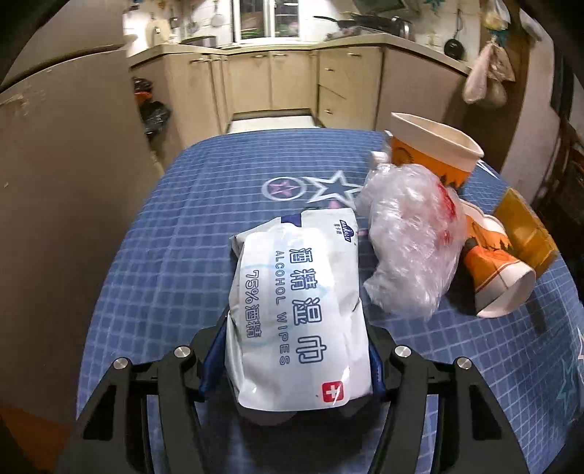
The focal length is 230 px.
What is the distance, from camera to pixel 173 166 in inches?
10.58

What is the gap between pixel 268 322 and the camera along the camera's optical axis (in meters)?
0.084

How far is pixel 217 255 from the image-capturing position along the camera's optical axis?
0.161 metres

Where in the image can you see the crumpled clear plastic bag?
[409, 241]

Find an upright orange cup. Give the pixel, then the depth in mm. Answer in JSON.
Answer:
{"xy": [431, 153], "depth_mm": 125}

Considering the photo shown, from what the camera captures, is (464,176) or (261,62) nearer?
(464,176)

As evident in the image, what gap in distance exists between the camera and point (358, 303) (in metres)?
0.096

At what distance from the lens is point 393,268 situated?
0.091 meters

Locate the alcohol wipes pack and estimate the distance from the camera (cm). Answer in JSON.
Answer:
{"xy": [296, 299], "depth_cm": 8.7}

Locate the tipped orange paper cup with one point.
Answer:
[500,277]

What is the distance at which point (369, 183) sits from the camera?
126 millimetres

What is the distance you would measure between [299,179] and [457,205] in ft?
0.524

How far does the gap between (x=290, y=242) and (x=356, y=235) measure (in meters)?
0.041

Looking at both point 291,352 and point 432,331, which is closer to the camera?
point 291,352

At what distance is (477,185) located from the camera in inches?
9.53

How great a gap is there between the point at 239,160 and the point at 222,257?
0.156 meters

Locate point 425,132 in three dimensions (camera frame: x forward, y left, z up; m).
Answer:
(0.118, -0.091, 0.078)

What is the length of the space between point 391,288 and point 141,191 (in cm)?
50.8

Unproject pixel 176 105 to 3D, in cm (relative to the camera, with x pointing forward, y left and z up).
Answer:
(66.6, 45.1, 56.2)

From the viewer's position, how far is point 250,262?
10.5 cm

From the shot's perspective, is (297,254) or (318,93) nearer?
(297,254)
